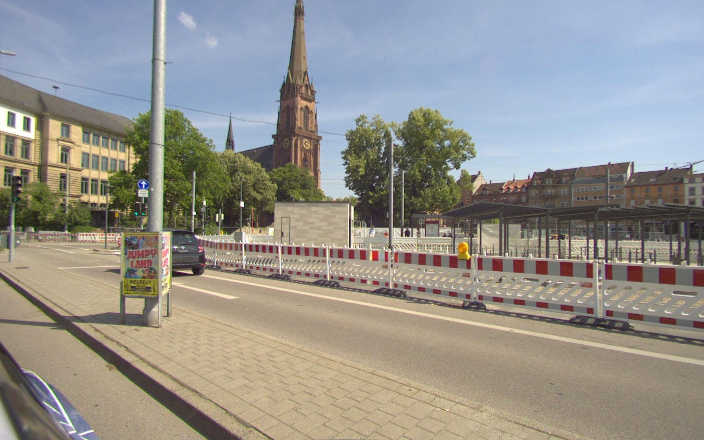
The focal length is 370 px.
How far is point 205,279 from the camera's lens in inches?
439

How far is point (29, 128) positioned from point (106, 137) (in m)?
12.2

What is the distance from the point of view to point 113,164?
70136 mm

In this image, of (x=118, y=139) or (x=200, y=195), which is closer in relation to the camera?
(x=200, y=195)

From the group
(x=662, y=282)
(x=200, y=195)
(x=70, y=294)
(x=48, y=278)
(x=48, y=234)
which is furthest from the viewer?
(x=200, y=195)

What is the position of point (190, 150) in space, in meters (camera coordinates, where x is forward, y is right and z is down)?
(61.91, -26.48, -11.17)

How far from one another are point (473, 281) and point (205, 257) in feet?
29.3

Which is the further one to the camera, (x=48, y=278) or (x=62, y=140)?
(x=62, y=140)

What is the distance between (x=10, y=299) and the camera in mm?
7667

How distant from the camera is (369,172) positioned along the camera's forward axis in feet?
189

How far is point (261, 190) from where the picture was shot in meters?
69.6

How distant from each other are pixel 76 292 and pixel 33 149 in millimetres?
67797

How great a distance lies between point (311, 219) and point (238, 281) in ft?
24.4

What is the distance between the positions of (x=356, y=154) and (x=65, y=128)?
161 feet

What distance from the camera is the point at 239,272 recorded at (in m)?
13.2

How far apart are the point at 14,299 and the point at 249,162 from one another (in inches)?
2524

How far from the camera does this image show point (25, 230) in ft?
169

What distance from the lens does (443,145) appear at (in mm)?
55949

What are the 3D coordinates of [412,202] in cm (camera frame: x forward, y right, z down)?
(5397, 975, -237)

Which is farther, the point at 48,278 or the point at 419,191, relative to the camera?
the point at 419,191

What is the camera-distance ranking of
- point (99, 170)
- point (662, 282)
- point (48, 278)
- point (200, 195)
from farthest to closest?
1. point (99, 170)
2. point (200, 195)
3. point (48, 278)
4. point (662, 282)

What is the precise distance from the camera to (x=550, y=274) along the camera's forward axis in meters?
6.73

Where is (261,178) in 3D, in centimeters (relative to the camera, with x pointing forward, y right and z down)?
(6995, -1623, -750)
